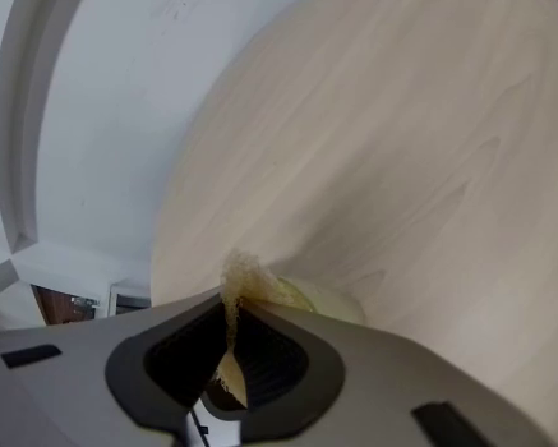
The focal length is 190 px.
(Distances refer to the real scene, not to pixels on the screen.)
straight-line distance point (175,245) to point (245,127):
316 millimetres
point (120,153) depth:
597 millimetres
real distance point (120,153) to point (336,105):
833 millimetres
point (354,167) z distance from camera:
196 millimetres
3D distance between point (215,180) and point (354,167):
270 millimetres
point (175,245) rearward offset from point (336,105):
193 millimetres
